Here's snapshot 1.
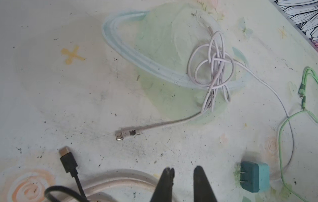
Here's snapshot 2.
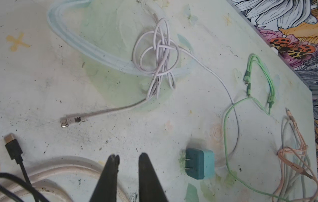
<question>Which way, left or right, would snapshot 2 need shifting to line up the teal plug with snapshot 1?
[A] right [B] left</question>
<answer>A</answer>
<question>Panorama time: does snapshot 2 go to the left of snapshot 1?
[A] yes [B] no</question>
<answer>B</answer>
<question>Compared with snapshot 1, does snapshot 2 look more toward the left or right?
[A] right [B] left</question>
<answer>A</answer>
